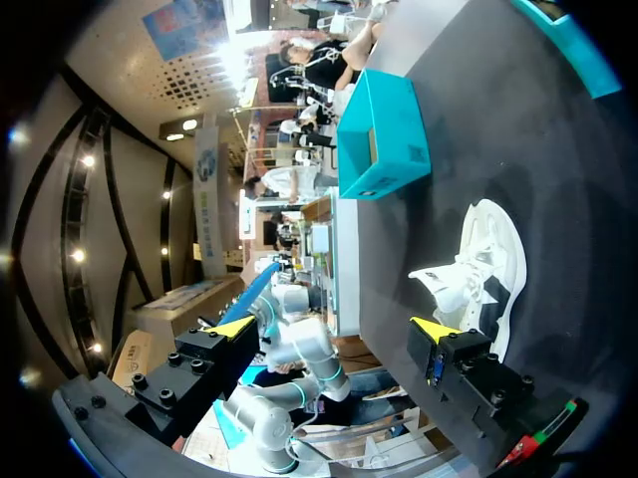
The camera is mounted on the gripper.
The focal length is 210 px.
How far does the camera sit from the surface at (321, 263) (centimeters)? About 171.7 centimeters from the camera.
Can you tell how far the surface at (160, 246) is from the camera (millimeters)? The surface at (160, 246) sits about 5250 millimeters away.
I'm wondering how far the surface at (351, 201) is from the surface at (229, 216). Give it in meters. Around 6.247 meters.
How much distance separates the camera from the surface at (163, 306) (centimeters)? Maybe 446.9 centimeters.
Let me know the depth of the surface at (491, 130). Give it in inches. The surface at (491, 130) sits about 9.4 inches away.
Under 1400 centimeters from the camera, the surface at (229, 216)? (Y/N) Y
